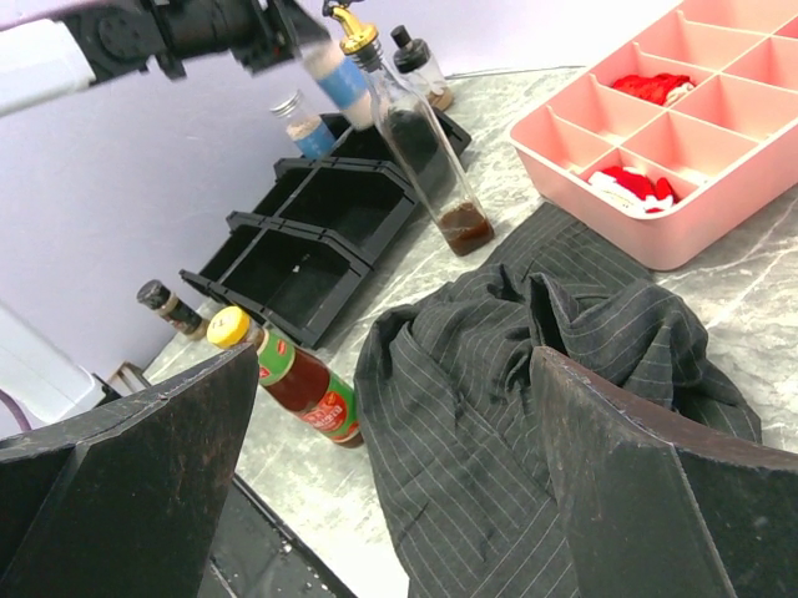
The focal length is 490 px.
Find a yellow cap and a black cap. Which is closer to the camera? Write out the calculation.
Yellow cap: at (228, 327), depth ~ 37.3 cm
Black cap: at (400, 34), depth ~ 73.6 cm
Depths: 37.3 < 73.6
Closer to the camera: yellow cap
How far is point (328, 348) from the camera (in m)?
0.595
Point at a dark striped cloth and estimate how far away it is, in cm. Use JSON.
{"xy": [442, 379], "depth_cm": 42.9}
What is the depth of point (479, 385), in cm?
42.5
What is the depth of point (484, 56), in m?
0.834
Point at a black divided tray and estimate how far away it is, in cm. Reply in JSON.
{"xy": [294, 258], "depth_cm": 71.8}
